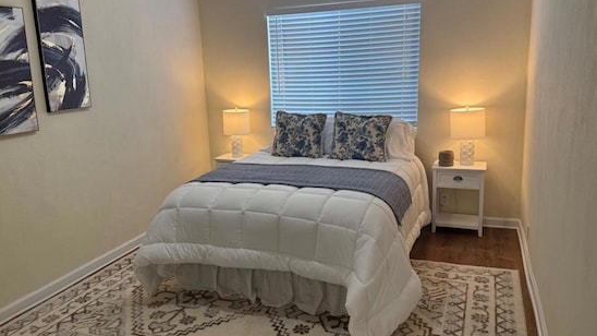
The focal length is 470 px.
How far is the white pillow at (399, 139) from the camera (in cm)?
419.1
